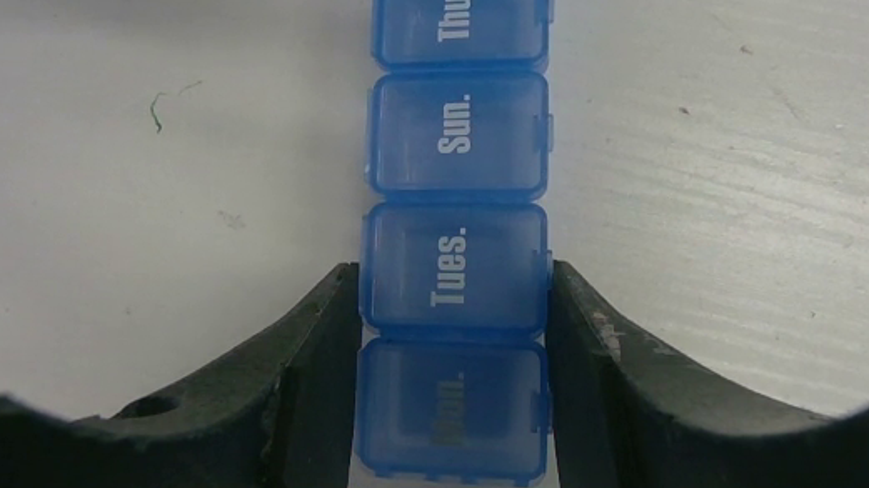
The straight-line distance between the gripper tips and the blue pill-organiser strip located at (457, 135) is 0.032m.
